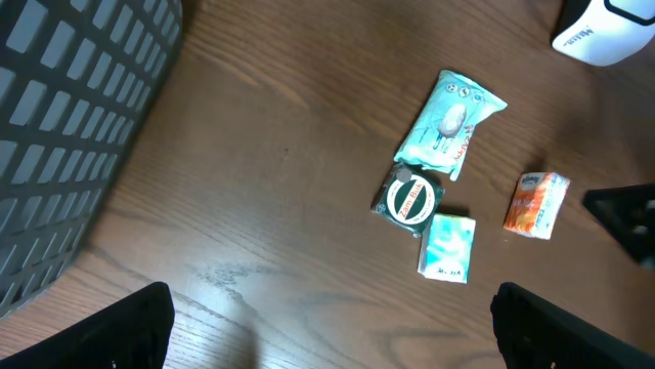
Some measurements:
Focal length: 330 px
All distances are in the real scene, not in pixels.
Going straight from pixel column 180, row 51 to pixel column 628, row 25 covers 51 cm.
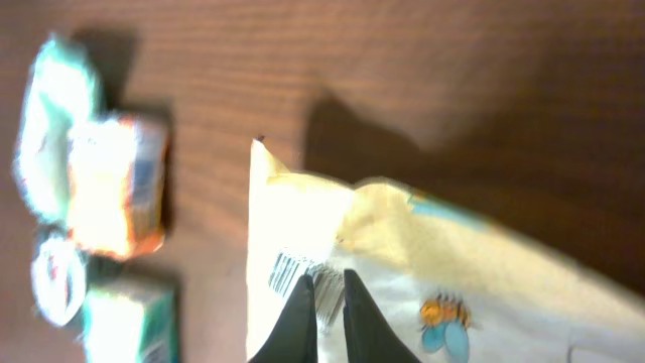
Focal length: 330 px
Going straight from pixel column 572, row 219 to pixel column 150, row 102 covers 22 cm.
